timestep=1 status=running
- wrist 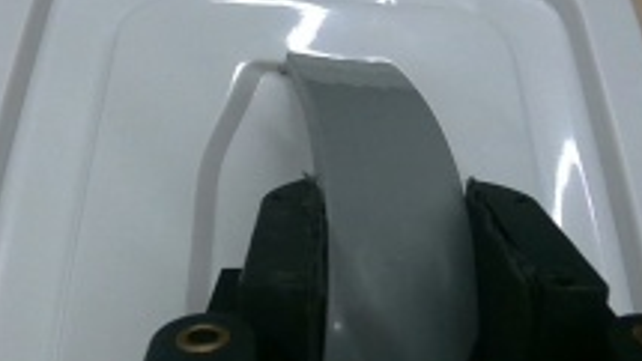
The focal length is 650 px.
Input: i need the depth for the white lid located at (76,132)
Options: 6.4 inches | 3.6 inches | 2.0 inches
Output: 6.4 inches
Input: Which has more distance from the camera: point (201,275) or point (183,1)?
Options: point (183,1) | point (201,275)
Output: point (183,1)
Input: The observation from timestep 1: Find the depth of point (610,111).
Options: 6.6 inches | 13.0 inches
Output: 6.6 inches
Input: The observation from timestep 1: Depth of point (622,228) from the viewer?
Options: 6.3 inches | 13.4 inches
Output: 6.3 inches
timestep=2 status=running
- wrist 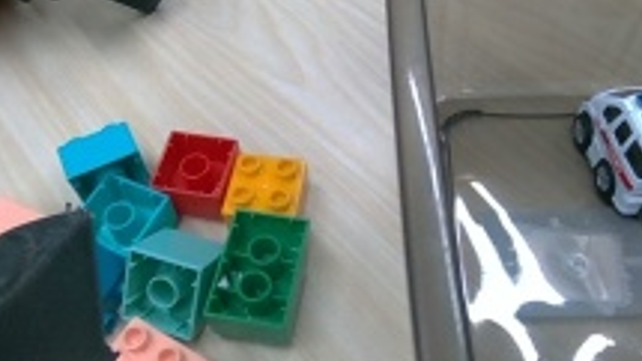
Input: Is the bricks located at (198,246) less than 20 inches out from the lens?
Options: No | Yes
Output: Yes
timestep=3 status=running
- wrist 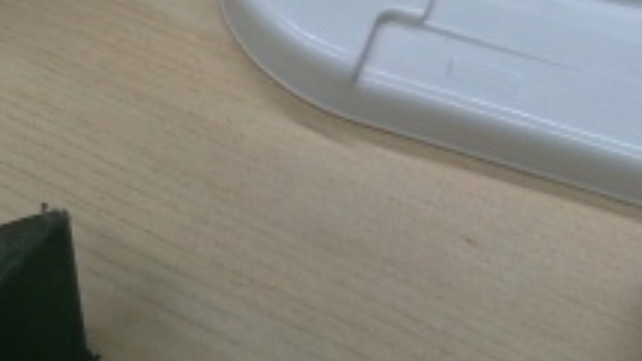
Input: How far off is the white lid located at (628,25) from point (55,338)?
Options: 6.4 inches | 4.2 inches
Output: 4.2 inches
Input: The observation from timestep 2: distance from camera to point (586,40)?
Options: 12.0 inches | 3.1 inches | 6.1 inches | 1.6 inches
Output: 12.0 inches
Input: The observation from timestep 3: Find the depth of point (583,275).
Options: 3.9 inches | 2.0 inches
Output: 3.9 inches
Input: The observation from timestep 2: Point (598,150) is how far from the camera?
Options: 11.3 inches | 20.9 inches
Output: 11.3 inches
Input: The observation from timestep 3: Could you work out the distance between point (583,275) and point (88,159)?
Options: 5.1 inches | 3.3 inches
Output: 3.3 inches
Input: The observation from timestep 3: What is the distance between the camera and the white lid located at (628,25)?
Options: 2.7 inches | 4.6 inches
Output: 4.6 inches
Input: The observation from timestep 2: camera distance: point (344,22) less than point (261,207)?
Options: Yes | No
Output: No
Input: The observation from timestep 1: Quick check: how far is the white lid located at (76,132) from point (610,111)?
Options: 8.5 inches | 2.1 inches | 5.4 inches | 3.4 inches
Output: 5.4 inches
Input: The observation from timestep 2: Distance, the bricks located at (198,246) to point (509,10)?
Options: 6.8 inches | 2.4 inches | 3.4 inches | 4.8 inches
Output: 6.8 inches
